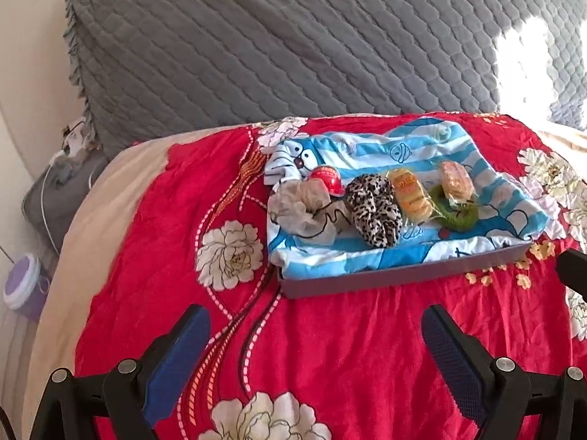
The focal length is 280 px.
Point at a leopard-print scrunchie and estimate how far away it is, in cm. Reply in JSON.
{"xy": [375, 209], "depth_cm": 32.1}
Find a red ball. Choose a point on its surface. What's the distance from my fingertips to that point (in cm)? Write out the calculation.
Where the fingertips would meet: at (318, 302), depth ≈ 13.1 cm
Red ball: at (326, 178), depth ≈ 34.1 cm
Ahead = object depth - fingertip depth = 34.1 - 13.1 = 21.0 cm
Right of the fingertips ≈ 1.0 cm
Down from the fingertips ≈ -9.8 cm
Straight-line distance = √(ahead² + right² + down²) = √(21.0² + 1.0² + (-9.8)²) = 23.2 cm
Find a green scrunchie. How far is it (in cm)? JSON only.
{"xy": [453, 216], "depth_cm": 32.2}
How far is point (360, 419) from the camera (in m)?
0.204
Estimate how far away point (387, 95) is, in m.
0.579
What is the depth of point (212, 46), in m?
0.465
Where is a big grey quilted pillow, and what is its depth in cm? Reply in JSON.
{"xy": [301, 35], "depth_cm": 47.6}
